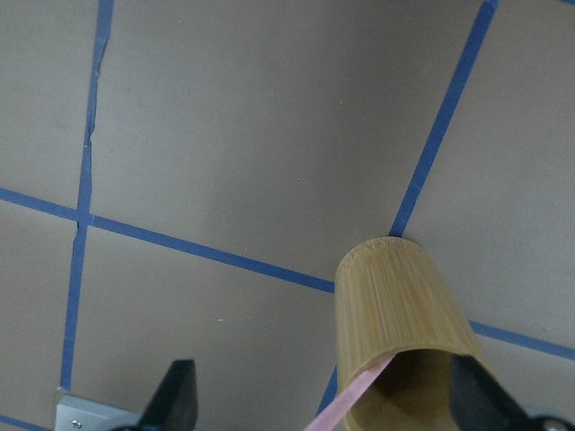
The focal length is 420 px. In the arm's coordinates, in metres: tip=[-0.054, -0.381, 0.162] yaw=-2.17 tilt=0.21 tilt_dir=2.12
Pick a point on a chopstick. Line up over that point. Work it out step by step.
Chopstick: at (346, 405)
Spot straight below the gripper: (323, 228)
Offset right in the picture ≈ 0.011 m
Offset up in the picture ≈ -0.025 m
Picture right, in the arm's axes = (cos(yaw), sin(yaw)) = (cos(-2.17), sin(-2.17)) = (-0.564, -0.826)
Picture up, in the arm's axes = (-sin(yaw), cos(yaw)) = (0.826, -0.564)
Move = offset right × picture right + offset up × picture up = 0.011 × (-0.564, -0.826) + (-0.025) × (0.826, -0.564) = (-0.027, 0.005) m
Target = tip + move = (-0.054, -0.381) + (-0.027, 0.005) = (-0.081, -0.376) m
Distance to move = √((-0.027)² + 0.005²) = 0.027 m
Already lined up (within 0.02 m)? 0.027 ≥ 0.02, so no
